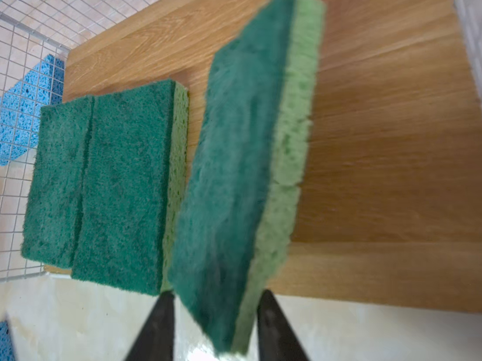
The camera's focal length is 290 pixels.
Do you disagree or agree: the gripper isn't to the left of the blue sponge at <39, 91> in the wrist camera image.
agree
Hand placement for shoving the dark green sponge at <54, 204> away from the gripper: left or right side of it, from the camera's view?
right
